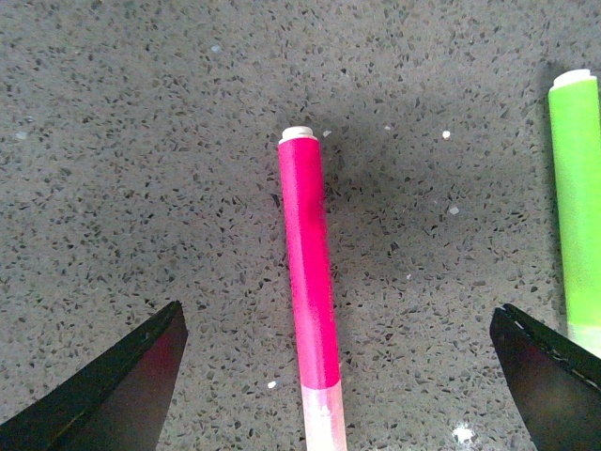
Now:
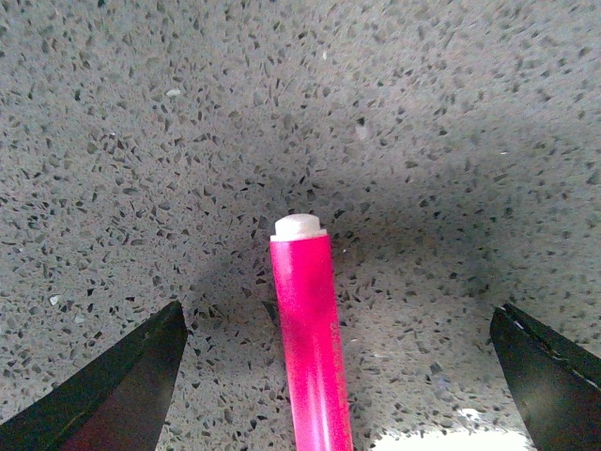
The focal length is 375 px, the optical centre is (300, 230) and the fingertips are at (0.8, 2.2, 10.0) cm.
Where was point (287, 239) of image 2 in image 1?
[291, 139]
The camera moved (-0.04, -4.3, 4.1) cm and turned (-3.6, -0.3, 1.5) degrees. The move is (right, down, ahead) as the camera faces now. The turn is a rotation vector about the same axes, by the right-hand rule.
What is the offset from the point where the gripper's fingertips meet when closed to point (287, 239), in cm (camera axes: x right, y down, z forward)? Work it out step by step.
Same point in image 1: (291, 139)
Lens distortion: small
With the camera's turn undone = (291, 139) rotated by (3.6, 0.3, -1.5) degrees = (290, 114)
Shift in y = 114 - 239 = -125 px
Pixels from centre = 114 - 230 = -116 px
Depth = (focal length * move down - pixels from centre * move ahead) / shift = (375 * (-4.3) - (-116) * 4.1) / (-125) = (-1612.5 - (-475.6)) / (-125) = -1136.9 / (-125) = 9.1 cm
Right of the camera = (x - centre x) * depth / focal length = (287 - 300) * 9.1 / 375 = -0.3 cm
Down from the camera = (y - centre y) * depth / focal length = (239 - 230) * 9.1 / 375 = 0.2 cm
Offset = (right, down, depth) - fingertips = (-0.3, 0.2, 9.1) - (0.8, 2.2, 10.0) = (-1.1, -2.0, -0.9) cm
Between the fingers? no
